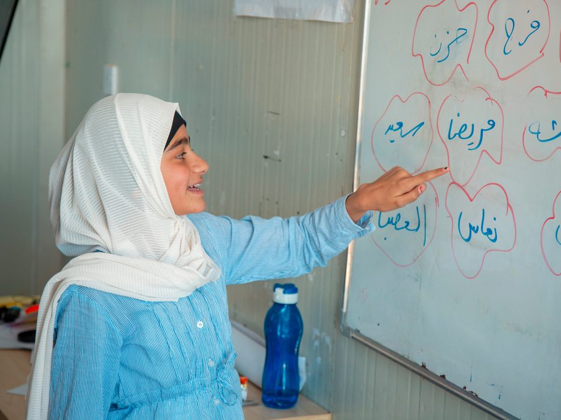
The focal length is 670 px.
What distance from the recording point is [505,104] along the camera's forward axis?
1204mm

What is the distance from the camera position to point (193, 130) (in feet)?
8.04

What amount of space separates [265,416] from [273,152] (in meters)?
0.75

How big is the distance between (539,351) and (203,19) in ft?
5.40

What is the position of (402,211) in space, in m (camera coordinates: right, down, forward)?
(0.27, 0.00, 1.47)

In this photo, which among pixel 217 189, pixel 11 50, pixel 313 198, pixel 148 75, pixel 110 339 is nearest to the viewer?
pixel 110 339

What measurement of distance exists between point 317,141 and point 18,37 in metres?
2.32

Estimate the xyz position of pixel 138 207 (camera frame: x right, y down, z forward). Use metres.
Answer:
(-0.27, 0.00, 1.29)

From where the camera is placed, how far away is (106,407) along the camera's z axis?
1.21 meters

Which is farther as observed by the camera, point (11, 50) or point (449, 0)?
point (11, 50)

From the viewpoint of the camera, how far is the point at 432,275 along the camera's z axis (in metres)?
1.38

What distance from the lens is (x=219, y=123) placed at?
2.28m

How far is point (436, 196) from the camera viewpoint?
4.50ft

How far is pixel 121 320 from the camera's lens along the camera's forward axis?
1229mm

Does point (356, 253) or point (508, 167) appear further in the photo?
point (356, 253)

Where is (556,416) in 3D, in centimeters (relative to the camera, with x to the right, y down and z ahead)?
(46, 35, 112)

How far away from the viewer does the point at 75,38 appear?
3.43 meters

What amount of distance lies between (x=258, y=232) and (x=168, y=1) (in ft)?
4.62

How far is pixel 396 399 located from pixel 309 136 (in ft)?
2.37

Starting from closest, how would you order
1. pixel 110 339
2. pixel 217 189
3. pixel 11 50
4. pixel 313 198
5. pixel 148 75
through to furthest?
pixel 110 339 → pixel 313 198 → pixel 217 189 → pixel 148 75 → pixel 11 50

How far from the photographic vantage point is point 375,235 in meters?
1.56

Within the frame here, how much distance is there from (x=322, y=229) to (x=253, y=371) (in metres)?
0.69
